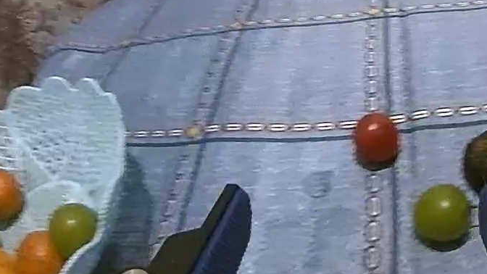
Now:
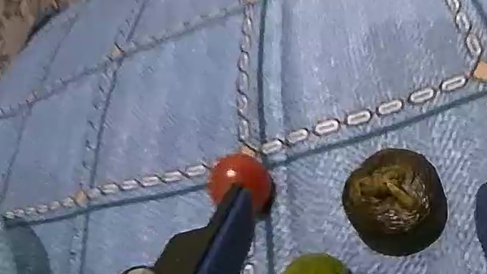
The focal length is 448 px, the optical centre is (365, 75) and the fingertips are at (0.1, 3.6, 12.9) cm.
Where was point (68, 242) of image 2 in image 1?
[174, 165]
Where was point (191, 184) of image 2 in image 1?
[321, 135]
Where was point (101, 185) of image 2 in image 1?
[223, 123]
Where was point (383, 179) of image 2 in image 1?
out of view
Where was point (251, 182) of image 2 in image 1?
[387, 137]
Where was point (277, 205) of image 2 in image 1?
[402, 159]
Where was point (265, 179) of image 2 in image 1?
[394, 139]
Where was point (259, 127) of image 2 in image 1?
[386, 104]
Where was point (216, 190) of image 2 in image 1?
[358, 138]
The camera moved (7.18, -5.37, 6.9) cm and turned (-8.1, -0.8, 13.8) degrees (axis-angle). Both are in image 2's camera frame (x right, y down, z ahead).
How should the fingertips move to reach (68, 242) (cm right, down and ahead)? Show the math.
Same point in image 1: (174, 165)
Lens distortion: too large to triangulate
Estimated depth ~ 21.4 cm
Right of the camera ~ -18.0 cm
Down from the camera ~ 10.1 cm
From the fingertips = (right, down, depth) - fingertips = (-18.0, 10.1, 21.4) - (0.1, 3.6, 12.9) = (-18.1, 6.5, 8.5) cm
Between the fingers? no
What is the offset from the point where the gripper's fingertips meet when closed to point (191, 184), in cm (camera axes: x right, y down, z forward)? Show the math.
Same point in image 1: (321, 135)
Lens distortion: too large to triangulate
Estimated depth ~ 21.7 cm
Right of the camera ~ -9.1 cm
Down from the camera ~ 5.7 cm
From the fingertips = (right, down, depth) - fingertips = (-9.1, 5.7, 21.7) - (0.1, 3.6, 12.9) = (-9.2, 2.1, 8.8) cm
Between the fingers? no
